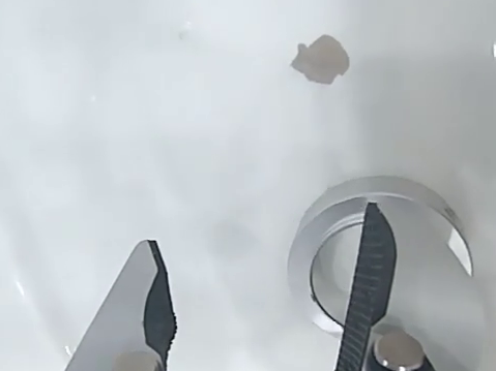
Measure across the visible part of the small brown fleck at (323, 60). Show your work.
Physical size ≈ 1.3 cm
Opposite edges: (300, 43), (341, 74)
Size in pixels = sqrt((341 - 300)^2 + (74 - 43)^2) = 51 px
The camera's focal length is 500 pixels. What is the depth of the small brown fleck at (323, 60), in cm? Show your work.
Depth = focal length * physical size / size in pixels = 500 * 1.3 / 51 = 12.7 cm
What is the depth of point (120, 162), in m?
0.157
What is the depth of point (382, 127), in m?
0.135
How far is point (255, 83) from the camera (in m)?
0.137
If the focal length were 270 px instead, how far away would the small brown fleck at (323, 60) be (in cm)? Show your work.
Depth = focal length * physical size / size in pixels = 270 * 1.3 / 51 = 6.9 cm
